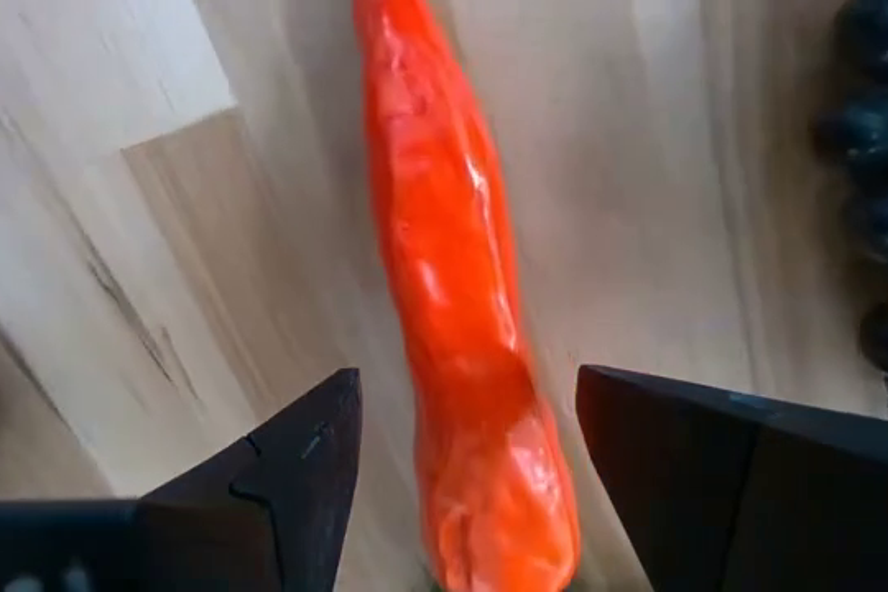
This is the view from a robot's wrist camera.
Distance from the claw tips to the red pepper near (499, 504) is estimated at 2.6 cm.
